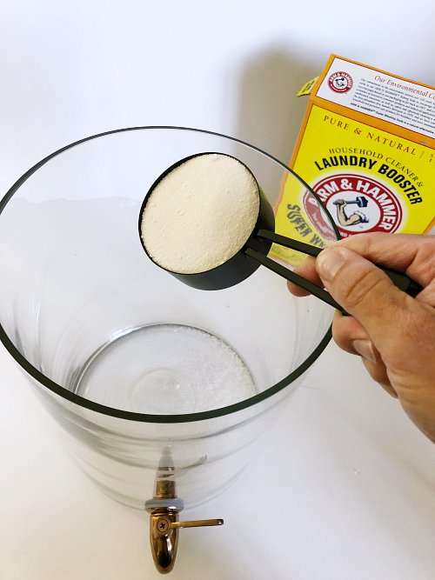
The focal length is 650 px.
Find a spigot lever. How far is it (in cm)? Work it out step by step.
Pixel: (196, 523)
Edges: (170, 525), (223, 522)
Span in pixels = √((223 - 170)² + (525 - 522)²) = 53 px
Actual span ≈ 3.5 cm
Distance from the camera = focal length × actual span / span in pixels = 650 × 3.5 / 53 = 42.9 cm
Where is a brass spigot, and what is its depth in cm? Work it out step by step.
Pixel: (167, 516)
Edges: (167, 448), (167, 573)
Span in pixels = 573 - 448 = 125 px
Actual span ≈ 8.4 cm
Distance from the camera = focal length × actual span / span in pixels = 650 × 8.4 / 125 = 43.7 cm
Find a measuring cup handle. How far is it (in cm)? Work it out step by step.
Pixel: (293, 278)
Edges: (246, 249), (346, 312)
Span in pixels = √((346 - 246)² + (312 - 249)²) = 118 px
Actual span ≈ 7.0 cm
Distance from the camera = focal length × actual span / span in pixels = 650 × 7.0 / 118 = 38.6 cm
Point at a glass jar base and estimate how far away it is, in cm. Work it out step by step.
Pixel: (166, 372)
Edges: (81, 374), (250, 372)
Span in pixels = √((250 - 81)² + (374 - 372)²) = 169 px
Actual span ≈ 14.8 cm
Distance from the camera = focal length × actual span / span in pixels = 650 × 14.8 / 169 = 56.9 cm
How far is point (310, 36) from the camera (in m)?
0.499
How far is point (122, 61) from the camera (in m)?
0.535
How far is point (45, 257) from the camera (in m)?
0.512
